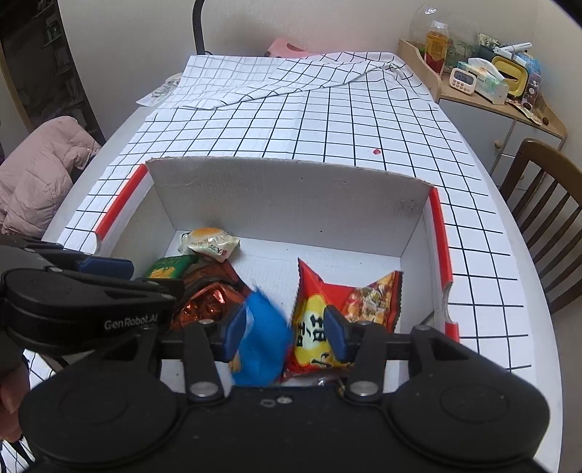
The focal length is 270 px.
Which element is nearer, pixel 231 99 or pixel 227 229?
pixel 227 229

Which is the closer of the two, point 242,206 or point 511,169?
point 242,206

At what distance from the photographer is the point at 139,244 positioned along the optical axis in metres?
0.249

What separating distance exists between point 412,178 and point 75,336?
9.46 inches

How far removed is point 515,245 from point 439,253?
0.249 meters

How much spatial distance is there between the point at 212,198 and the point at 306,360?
0.181m

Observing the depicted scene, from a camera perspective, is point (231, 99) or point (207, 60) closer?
point (231, 99)

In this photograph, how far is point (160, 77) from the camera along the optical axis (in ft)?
2.606

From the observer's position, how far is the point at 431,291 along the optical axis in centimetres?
17.6

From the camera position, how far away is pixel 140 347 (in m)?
0.073

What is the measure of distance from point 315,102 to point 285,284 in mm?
430

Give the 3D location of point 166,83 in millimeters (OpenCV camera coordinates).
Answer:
(-364, -499, 657)

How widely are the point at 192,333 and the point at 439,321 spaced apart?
14.8cm

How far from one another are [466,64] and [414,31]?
0.613 ft

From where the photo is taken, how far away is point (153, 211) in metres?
0.266

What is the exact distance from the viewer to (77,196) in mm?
389

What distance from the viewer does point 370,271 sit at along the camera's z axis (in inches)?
10.94

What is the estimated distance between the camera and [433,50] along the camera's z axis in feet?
1.708

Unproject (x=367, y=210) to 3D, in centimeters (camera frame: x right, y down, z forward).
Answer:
(7.6, -3.4, 24.2)

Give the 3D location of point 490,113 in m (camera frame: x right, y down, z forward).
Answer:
(0.570, -0.373, 0.526)

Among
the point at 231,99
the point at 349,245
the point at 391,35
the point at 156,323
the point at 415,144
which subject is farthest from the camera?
the point at 391,35

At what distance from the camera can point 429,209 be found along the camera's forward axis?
20.1cm

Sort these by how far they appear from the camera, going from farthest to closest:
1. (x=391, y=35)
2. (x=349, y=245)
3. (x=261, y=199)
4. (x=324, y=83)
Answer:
(x=391, y=35) → (x=324, y=83) → (x=349, y=245) → (x=261, y=199)
